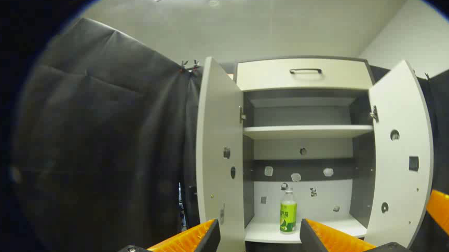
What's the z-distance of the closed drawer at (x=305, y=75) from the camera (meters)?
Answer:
0.501
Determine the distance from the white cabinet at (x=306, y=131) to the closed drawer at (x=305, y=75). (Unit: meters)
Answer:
0.231
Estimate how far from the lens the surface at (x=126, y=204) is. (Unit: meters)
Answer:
0.517
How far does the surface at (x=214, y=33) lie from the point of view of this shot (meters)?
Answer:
1.934
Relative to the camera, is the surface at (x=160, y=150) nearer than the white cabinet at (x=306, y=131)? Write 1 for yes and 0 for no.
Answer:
0
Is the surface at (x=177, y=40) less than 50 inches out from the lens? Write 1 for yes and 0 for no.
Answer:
0
